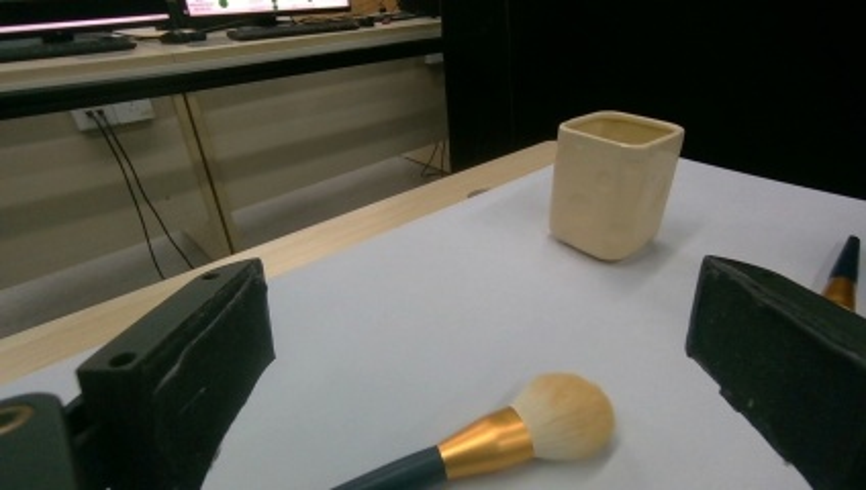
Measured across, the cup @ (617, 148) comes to 10 centimeters.
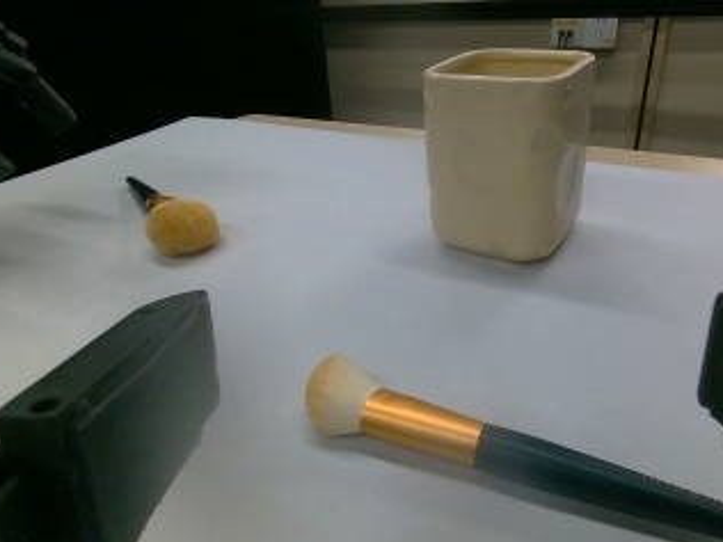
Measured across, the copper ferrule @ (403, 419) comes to 2 centimeters.
